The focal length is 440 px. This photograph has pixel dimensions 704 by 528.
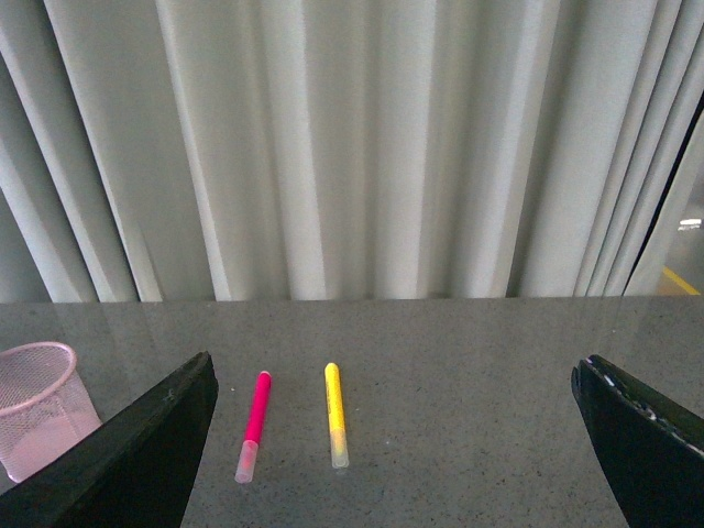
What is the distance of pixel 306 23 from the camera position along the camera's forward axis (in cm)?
47.2

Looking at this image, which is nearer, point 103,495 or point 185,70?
point 103,495

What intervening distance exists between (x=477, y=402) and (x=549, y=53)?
15.65 inches

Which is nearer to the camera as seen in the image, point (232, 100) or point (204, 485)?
point (204, 485)

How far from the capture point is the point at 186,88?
0.501m

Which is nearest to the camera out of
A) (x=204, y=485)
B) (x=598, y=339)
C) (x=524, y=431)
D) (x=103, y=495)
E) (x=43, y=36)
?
(x=103, y=495)

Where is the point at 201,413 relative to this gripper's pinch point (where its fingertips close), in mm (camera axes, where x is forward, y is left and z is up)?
(-8, 40, -8)

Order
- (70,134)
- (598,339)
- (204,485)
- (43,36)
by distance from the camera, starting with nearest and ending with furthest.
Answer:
(204,485)
(43,36)
(70,134)
(598,339)

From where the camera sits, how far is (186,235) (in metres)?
0.665

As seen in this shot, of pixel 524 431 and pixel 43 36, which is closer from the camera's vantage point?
pixel 524 431

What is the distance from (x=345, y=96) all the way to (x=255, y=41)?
0.127 m

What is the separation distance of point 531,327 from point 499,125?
273mm

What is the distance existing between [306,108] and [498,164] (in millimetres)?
255

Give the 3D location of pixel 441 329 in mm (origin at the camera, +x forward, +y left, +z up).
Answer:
(601, -122, -83)

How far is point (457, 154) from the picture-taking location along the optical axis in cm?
61.4

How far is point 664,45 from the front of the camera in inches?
18.63

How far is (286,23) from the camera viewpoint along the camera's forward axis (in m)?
0.482

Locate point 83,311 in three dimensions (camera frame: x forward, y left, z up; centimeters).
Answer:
(65.3, 40.5, -6.4)

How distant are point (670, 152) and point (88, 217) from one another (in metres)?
0.754

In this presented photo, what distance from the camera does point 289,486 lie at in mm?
390

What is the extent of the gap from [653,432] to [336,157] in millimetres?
544

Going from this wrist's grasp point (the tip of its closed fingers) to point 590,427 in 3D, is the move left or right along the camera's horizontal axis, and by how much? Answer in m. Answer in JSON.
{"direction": "right", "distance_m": 0.043}

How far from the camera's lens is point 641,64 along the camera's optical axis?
1.584 feet

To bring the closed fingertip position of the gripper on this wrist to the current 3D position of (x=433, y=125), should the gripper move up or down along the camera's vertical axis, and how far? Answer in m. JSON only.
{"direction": "up", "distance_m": 0.195}

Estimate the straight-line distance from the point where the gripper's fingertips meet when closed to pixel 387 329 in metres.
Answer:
0.508

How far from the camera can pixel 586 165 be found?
54.9 centimetres

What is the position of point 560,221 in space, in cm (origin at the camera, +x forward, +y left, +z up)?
(60.6, -28.9, 6.6)
